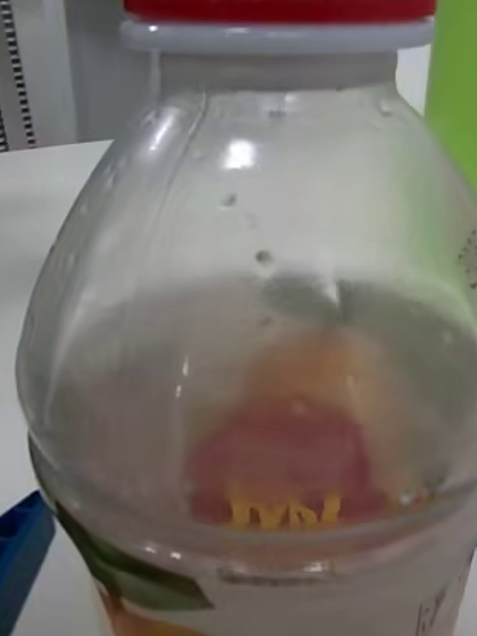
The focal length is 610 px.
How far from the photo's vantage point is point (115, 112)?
199.7 centimetres

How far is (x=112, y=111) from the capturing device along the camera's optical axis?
6.613ft

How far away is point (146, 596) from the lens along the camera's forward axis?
0.064 metres

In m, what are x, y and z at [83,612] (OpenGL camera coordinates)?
(-0.054, -0.102, -0.207)

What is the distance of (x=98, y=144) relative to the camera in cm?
80.8

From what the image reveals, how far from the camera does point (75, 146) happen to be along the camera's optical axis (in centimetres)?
79.9

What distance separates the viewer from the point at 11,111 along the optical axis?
2209 millimetres

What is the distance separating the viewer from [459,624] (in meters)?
0.198

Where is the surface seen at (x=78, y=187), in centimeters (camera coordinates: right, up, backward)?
(-16.7, 13.7, -64.1)

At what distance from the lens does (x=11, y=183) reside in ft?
2.170

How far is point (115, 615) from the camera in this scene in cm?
6.9
